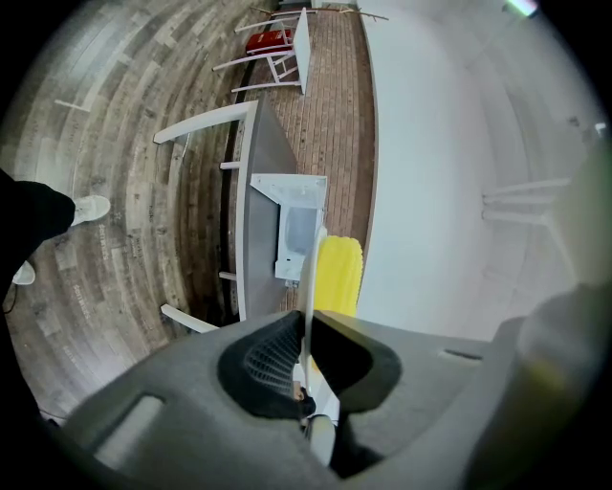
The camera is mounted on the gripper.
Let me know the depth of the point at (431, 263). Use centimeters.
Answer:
108.1 centimeters
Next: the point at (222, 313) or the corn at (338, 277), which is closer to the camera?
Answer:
the corn at (338, 277)
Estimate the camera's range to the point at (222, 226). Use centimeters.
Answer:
129.6 centimeters
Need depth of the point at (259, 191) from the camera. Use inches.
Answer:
20.5 inches
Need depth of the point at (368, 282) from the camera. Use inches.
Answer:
46.0 inches
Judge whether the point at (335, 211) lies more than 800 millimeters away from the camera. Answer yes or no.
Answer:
yes
